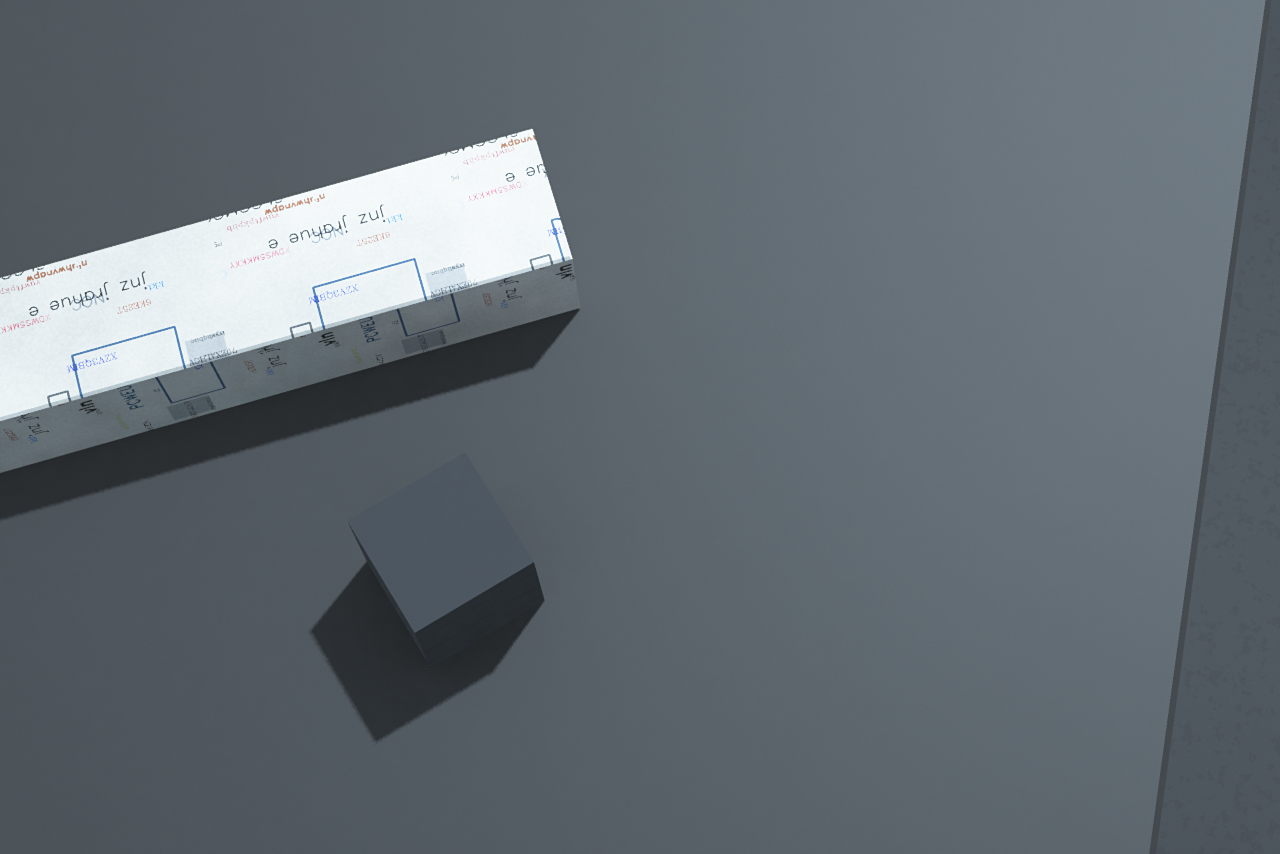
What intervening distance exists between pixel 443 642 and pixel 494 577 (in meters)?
0.029

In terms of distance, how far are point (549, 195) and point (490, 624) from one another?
120mm

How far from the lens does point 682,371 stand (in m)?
0.744

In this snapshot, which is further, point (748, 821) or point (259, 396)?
point (259, 396)

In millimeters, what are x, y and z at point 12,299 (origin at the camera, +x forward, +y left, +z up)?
(720, 174, 35)

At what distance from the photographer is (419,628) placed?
2.240 feet

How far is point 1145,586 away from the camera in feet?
2.349

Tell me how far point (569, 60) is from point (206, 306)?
5.50 inches

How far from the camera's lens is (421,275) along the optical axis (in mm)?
718

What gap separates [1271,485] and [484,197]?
2.844ft

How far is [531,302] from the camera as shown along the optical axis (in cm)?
73.7

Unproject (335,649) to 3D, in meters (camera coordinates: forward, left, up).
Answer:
(0.720, 0.084, -0.062)

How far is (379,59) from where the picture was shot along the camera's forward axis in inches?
30.81

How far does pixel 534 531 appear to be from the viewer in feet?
2.392

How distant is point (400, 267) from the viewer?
0.719 metres

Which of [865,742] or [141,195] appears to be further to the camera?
[141,195]

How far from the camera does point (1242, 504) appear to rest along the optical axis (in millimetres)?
1482

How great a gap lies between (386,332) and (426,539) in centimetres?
6.9

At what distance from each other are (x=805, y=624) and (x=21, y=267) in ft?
0.833

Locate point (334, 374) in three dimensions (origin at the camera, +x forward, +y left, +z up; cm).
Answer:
(74.5, 8.8, 1.5)
